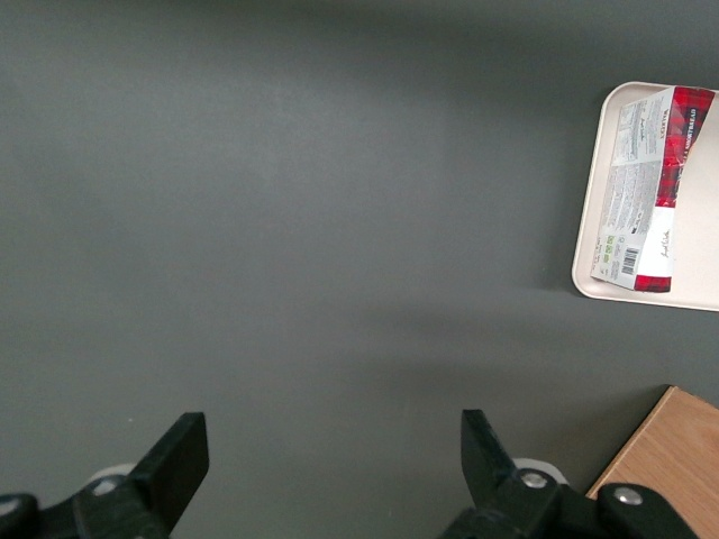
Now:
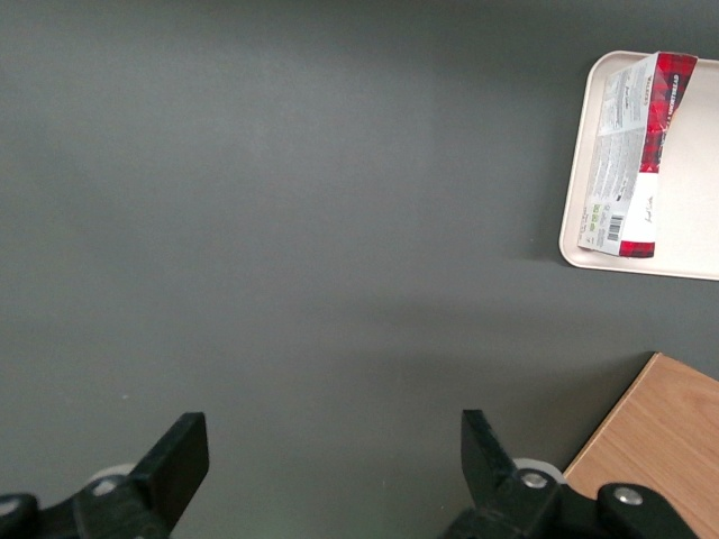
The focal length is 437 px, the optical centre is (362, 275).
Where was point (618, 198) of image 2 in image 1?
[633, 230]
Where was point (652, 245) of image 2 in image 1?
[668, 280]
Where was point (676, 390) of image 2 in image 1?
[694, 427]
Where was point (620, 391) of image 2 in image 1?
[634, 425]
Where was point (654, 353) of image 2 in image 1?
[670, 386]
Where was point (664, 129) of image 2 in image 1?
[681, 164]
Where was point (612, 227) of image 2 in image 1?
[627, 260]
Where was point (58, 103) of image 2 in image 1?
[74, 128]
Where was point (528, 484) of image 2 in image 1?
on the gripper
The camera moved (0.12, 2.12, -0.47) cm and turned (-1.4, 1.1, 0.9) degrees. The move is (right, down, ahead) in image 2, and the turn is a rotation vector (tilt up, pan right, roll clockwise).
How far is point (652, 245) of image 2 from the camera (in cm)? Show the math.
Same point in image 1: (668, 280)
Lens distortion: small
Corrected for the turn = (668, 280) rotated by (1.4, -1.1, -0.9) degrees = (656, 265)
Parallax in y = 265 - 245 = 20 px
Pixels from centre = 265 - 275 = -10 px
Depth = (focal length * move down - pixels from centre * move ahead) / parallax = (437 * 2.12 - (-10) * (-0.47)) / 20 = (926.44 - 4.7) / 20 = 921.74 / 20 = 46.1 cm
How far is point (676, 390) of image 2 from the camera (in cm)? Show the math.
Same point in image 1: (694, 427)
Lens distortion: small
Corrected for the turn = (694, 427) rotated by (1.4, -1.1, -0.9) degrees = (681, 408)
Parallax in y = 408 - 390 = 18 px
Pixels from centre = 408 - 275 = 133 px
Depth = (focal length * move down - pixels from centre * move ahead) / parallax = (437 * 2.12 - 133 * (-0.47)) / 18 = (926.44 - (-62.51)) / 18 = 988.95 / 18 = 54.9 cm
